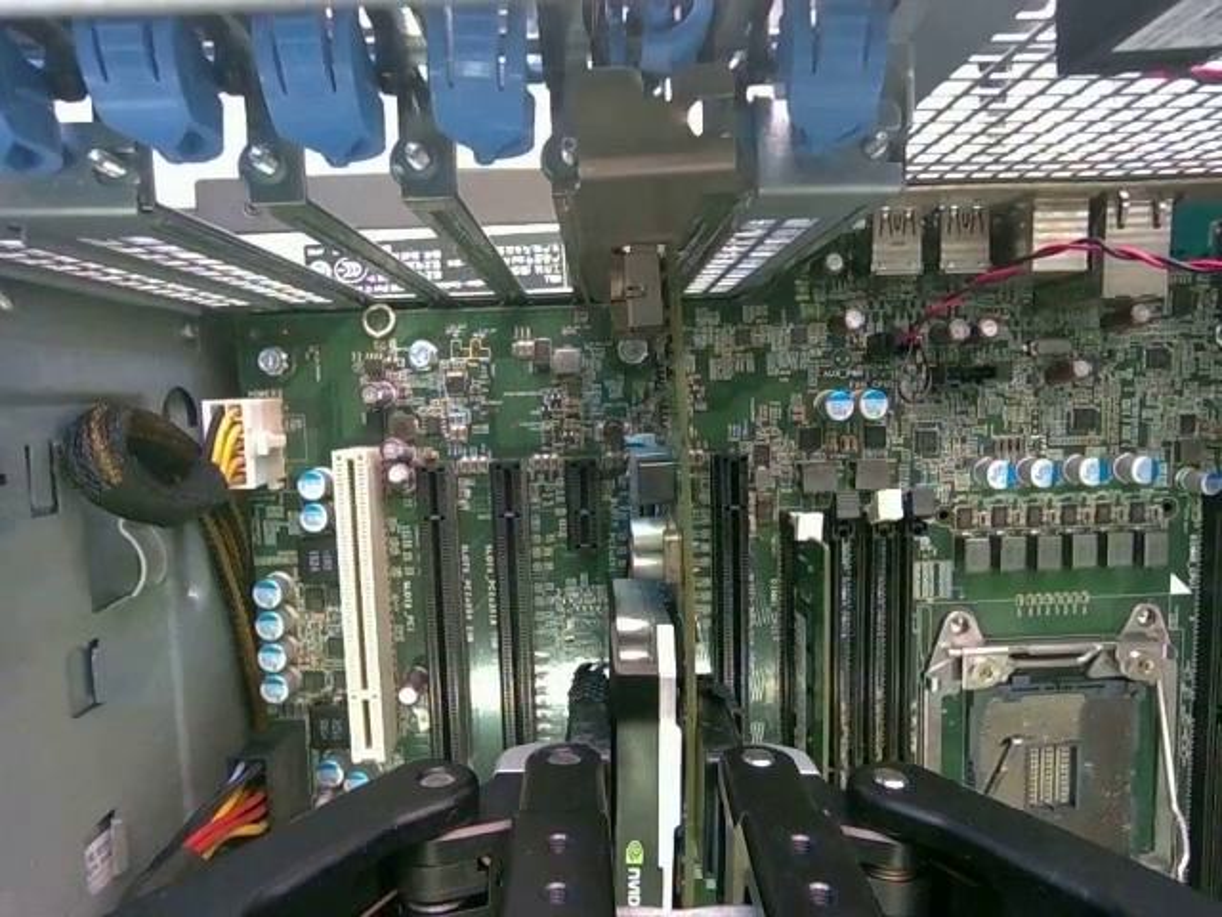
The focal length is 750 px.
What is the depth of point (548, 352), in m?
0.210
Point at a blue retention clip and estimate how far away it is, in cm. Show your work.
Pixel: (314, 86)
Opposite edges: (265, 99), (373, 73)
Apparent size = sqrt((373 - 265)^2 + (99 - 73)^2) = 111 px
Actual size: about 1.3 cm
Depth = focal length * actual size / apparent size = 750 * 1.3 / 111 = 8.8 cm
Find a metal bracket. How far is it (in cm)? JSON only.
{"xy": [638, 182], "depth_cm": 10.0}
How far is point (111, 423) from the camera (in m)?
0.153
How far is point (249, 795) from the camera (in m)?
0.192
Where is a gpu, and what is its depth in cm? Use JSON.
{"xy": [646, 726], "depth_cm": 12.9}
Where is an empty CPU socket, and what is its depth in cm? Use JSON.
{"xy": [1039, 719], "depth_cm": 22.0}
